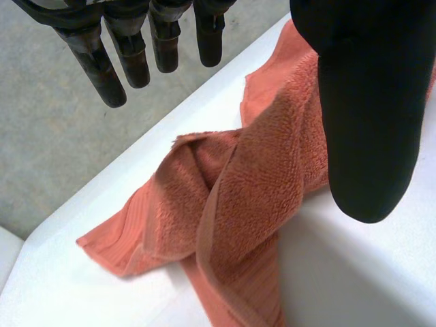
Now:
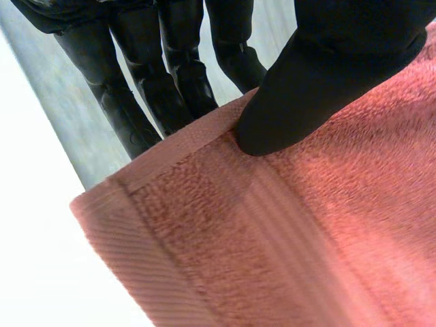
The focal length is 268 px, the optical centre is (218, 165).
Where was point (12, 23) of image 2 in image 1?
out of view
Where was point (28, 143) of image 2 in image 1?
out of view
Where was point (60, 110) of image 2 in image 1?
out of view
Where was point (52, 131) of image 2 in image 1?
out of view
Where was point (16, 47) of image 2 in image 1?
out of view
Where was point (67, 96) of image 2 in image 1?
out of view
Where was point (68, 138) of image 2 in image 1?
out of view
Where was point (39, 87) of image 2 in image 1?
out of view
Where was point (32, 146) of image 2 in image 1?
out of view
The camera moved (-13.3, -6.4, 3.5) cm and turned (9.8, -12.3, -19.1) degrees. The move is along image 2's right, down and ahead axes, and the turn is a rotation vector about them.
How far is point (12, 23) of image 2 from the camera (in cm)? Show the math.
In image 1: out of view, so can't triangulate
Depth by eye ~ 57.1 cm
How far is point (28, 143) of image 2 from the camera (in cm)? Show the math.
In image 1: out of view, so can't triangulate
Depth by eye ~ 51.7 cm
